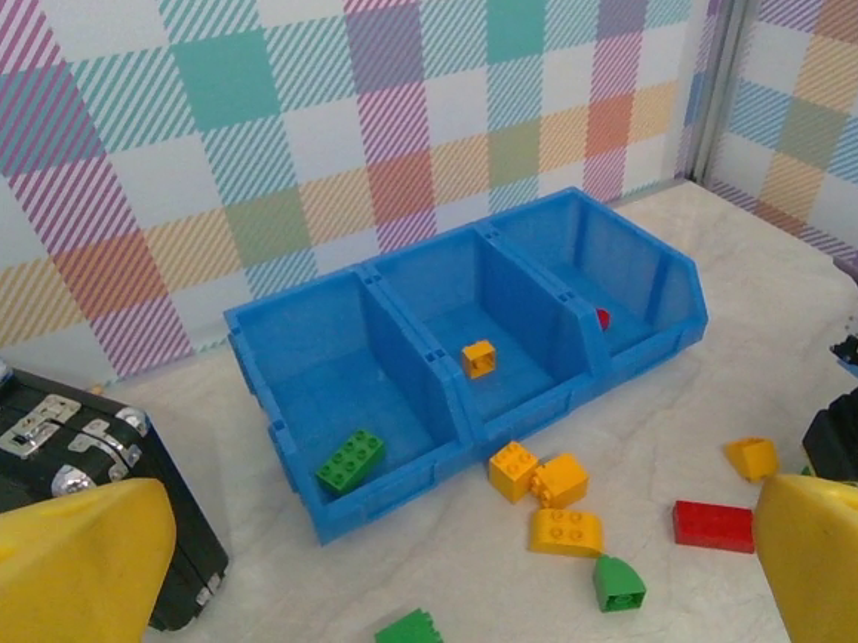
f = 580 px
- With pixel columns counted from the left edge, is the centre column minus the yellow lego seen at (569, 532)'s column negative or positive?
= negative
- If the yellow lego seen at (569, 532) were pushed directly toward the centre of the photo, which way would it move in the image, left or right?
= left
